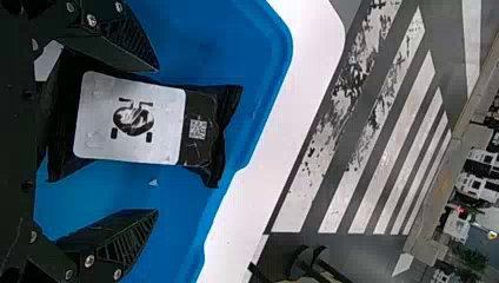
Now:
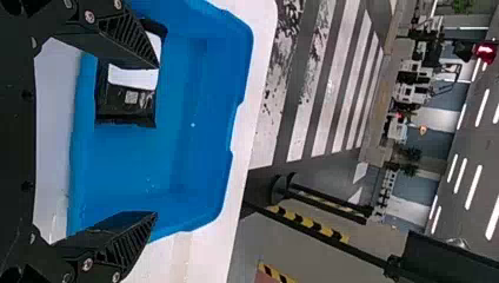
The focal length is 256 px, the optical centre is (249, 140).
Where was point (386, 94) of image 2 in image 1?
[448, 182]
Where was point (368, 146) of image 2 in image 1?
[418, 237]
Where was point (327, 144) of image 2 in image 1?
[370, 223]
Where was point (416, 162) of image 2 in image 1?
[478, 271]
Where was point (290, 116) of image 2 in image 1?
[332, 181]
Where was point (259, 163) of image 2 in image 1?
[285, 227]
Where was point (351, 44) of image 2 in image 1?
[416, 118]
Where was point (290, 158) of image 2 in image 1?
[322, 229]
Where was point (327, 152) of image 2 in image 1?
[368, 232]
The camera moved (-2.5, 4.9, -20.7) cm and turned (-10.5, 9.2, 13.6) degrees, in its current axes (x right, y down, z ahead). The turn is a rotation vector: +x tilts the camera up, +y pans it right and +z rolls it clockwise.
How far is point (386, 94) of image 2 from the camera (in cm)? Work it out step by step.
Match in image 1: (448, 182)
Lens distortion: small
Without the rotation = (448, 182) rotated by (10.5, -9.2, -13.6) degrees = (388, 95)
Disparity in x = 388 - 386 = 2 px, too small to triangulate
Estimated depth ≈ 656.5 cm
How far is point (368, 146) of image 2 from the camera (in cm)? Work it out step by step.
Match in image 1: (418, 237)
Lens distortion: small
Without the rotation = (418, 237) rotated by (10.5, -9.2, -13.6) degrees = (370, 149)
Disparity in y = 149 - 146 = 3 px, too small to triangulate
Estimated depth ≈ 658.1 cm
